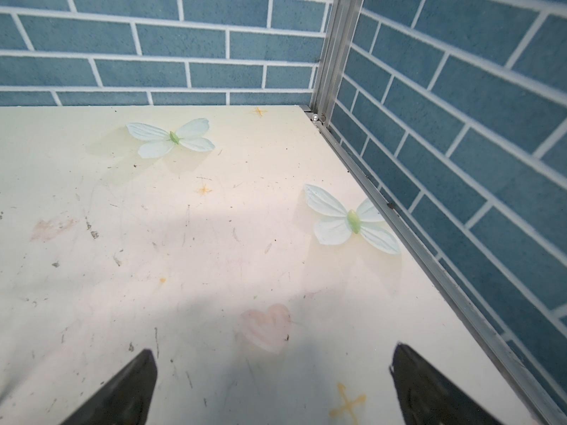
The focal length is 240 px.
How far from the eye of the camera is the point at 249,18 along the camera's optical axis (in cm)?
36.2

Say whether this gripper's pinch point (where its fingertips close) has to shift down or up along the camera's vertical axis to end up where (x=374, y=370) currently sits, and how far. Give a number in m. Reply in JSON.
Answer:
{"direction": "down", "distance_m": 0.046}

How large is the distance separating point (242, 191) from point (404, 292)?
17.8 cm

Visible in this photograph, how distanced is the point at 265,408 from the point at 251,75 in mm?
431

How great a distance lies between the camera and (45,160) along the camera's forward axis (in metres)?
0.243

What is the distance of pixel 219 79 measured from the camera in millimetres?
399

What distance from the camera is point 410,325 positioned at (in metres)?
0.189

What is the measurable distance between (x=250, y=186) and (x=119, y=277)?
0.148m

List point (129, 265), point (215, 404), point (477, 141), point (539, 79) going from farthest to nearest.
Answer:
point (477, 141)
point (539, 79)
point (129, 265)
point (215, 404)

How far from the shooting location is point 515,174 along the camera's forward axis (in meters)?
0.223

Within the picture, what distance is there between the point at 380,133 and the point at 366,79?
0.084 meters

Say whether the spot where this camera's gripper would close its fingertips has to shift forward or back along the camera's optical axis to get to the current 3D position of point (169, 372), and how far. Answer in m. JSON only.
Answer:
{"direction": "forward", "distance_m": 0.048}

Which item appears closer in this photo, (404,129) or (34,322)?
(34,322)

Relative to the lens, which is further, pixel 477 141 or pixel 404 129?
pixel 404 129

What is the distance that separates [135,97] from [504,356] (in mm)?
548

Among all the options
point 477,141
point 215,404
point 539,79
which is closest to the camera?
point 215,404

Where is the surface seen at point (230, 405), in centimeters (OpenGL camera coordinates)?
(-3.2, -10.6, -13.5)

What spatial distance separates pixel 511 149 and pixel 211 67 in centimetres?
38.9

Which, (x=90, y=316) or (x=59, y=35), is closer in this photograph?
(x=90, y=316)

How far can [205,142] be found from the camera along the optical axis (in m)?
0.311

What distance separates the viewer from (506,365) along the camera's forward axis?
21.7cm

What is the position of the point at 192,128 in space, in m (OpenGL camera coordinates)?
(-0.126, 0.107, -0.328)

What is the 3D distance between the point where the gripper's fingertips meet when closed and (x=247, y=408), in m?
0.071

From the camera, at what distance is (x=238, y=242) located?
21.4cm

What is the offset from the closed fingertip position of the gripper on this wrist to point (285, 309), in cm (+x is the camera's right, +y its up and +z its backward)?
(0.7, -1.5, -8.8)

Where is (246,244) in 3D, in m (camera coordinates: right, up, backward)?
(-0.033, -0.028, -0.214)

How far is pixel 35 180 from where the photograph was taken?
0.732 ft
